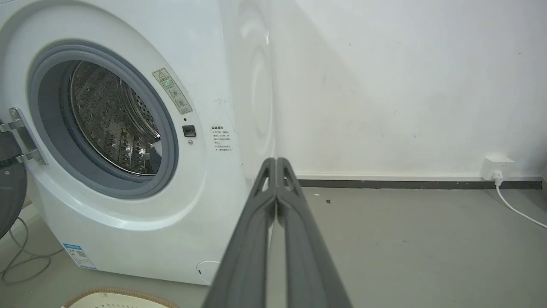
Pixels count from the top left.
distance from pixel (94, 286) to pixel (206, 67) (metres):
0.771
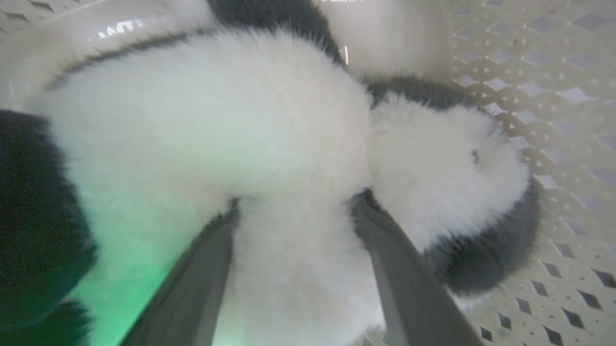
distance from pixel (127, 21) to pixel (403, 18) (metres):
0.141
